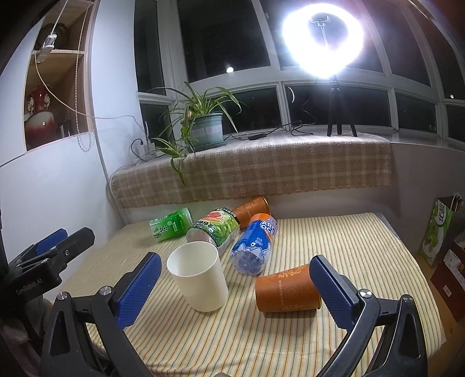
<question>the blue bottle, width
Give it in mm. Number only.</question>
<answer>64</answer>
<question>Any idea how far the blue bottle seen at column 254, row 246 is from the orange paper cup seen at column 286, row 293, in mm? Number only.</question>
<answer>106</answer>
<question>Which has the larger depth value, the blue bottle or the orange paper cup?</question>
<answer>blue bottle</answer>
